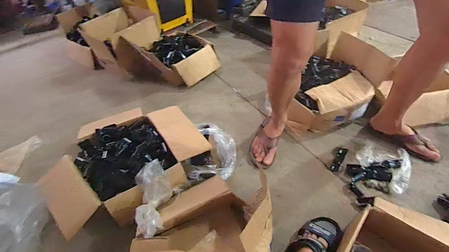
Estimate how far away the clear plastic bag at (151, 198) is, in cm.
77.5
